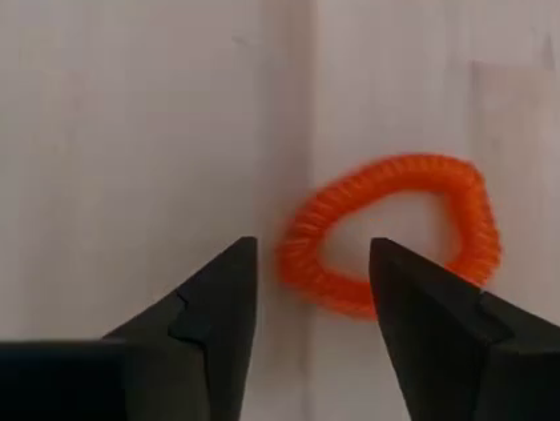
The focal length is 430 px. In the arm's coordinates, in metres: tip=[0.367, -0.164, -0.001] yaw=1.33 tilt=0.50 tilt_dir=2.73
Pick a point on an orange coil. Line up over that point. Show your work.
Orange coil: pixel (435, 173)
Going straight down, the gripper lands at: (317, 261)
Gap right in the picture ≈ 0.032 m
Gap up in the picture ≈ 0.022 m
Picture right, in the arm's axes = (cos(yaw), sin(yaw)) = (cos(1.33), sin(1.33)) = (0.238, 0.971)
Picture up, in the arm's axes = (-sin(yaw), cos(yaw)) = (-0.971, 0.238)
Move = gap right * picture right + gap up * picture up = 0.032 * (0.238, 0.971) + 0.022 * (-0.971, 0.238) = (-0.014, 0.036) m
Goal = tip + move = (0.367, -0.164) + (-0.014, 0.036) = (0.353, -0.128) m
Length of the move = sqrt((-0.014)^2 + 0.036^2) = 0.039 m
Lined up to begin with (within 0.02 m)? 0.039 >= 0.02, so no
